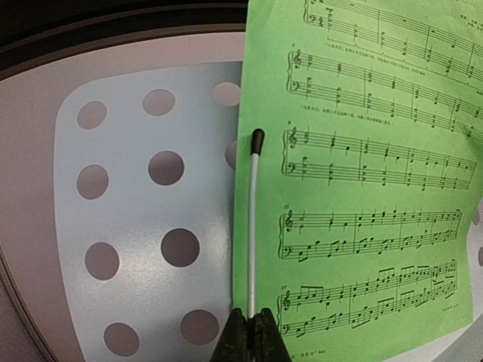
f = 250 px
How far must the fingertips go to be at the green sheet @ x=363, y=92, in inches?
Something like 5.6 inches.
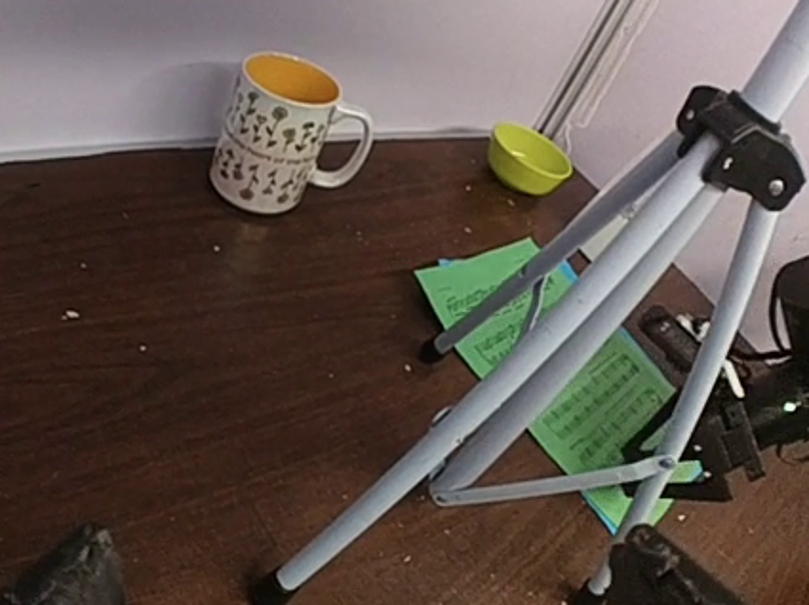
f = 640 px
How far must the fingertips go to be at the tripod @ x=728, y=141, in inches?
Something like 7.5 inches.
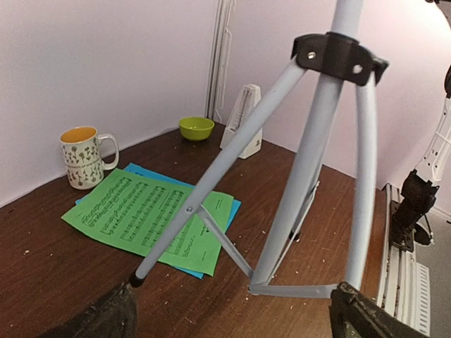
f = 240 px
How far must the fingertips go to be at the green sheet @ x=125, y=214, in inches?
Something like 15.3 inches.
